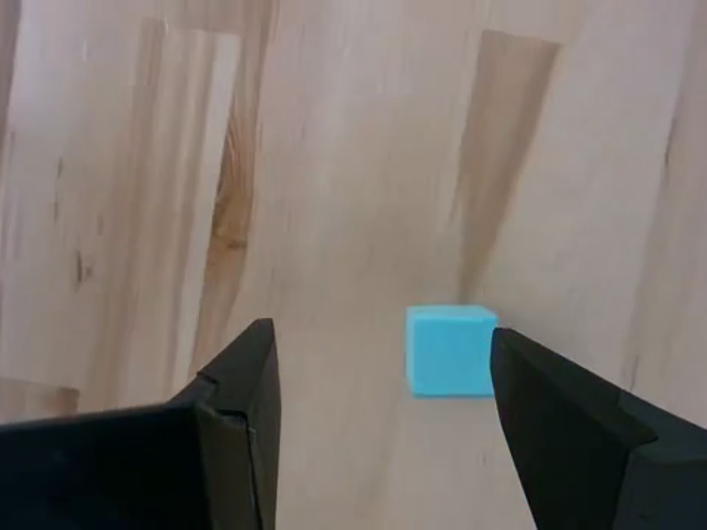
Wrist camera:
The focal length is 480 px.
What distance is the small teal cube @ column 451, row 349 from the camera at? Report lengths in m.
0.165m

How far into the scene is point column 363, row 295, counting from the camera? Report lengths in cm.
18.8cm

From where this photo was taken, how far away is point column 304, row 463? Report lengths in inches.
7.2in

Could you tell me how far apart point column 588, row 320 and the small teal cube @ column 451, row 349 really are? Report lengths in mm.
63mm

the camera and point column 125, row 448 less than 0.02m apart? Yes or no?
No

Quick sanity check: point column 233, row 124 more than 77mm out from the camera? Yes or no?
Yes

